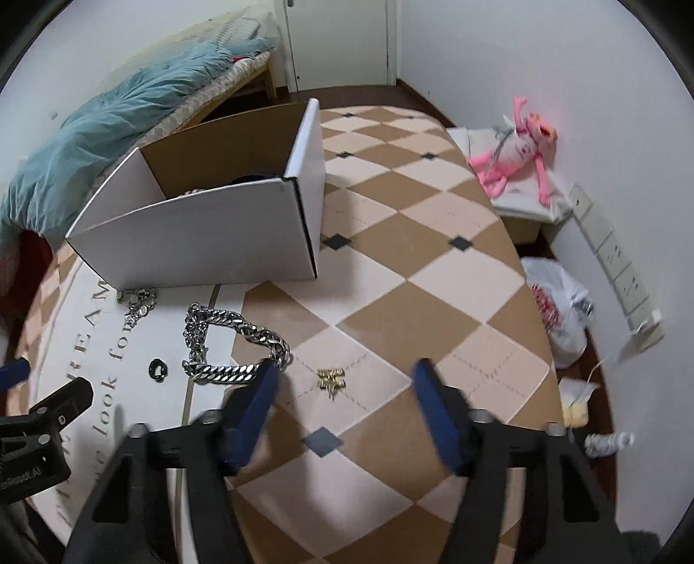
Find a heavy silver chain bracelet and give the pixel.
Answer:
(234, 343)

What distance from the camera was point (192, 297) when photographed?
0.157m

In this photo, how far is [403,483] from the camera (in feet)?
0.315

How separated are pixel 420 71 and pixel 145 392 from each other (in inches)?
80.29

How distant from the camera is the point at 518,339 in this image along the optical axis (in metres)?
0.127

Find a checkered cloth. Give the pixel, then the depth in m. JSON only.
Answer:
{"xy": [412, 278], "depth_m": 0.154}

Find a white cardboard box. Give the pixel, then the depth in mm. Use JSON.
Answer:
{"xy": [208, 234], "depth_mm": 122}

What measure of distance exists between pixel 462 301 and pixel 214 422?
0.136 m

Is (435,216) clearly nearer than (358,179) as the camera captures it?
Yes

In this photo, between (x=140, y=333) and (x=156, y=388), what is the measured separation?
46 mm

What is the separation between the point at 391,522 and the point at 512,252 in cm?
17.9

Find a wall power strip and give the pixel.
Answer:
[616,269]

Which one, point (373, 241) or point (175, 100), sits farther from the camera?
point (175, 100)

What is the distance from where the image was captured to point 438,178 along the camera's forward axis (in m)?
0.209

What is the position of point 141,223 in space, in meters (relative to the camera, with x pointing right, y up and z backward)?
(-0.109, 0.039, -0.110)

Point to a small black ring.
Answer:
[157,370]

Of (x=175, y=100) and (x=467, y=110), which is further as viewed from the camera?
(x=467, y=110)

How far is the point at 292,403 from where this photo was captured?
12.0 cm

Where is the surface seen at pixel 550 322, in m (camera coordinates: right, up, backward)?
(0.413, -0.054, -0.419)

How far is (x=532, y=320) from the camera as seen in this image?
132 mm

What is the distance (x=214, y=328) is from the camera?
0.144 meters

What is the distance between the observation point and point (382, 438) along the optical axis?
109mm

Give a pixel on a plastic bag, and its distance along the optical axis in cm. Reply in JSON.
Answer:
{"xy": [560, 304], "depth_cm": 41.6}
